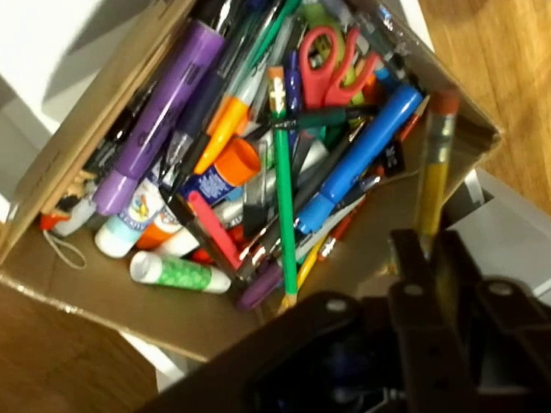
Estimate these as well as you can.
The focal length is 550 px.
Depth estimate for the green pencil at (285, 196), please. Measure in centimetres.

35.5

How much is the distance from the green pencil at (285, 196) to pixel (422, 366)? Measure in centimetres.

26.7

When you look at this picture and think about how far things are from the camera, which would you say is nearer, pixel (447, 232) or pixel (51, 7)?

pixel (447, 232)

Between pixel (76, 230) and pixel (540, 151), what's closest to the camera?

pixel (76, 230)

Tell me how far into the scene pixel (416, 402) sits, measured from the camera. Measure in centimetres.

8.1

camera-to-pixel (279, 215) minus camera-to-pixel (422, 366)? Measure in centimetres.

27.4

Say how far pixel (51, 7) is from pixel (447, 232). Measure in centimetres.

38.6

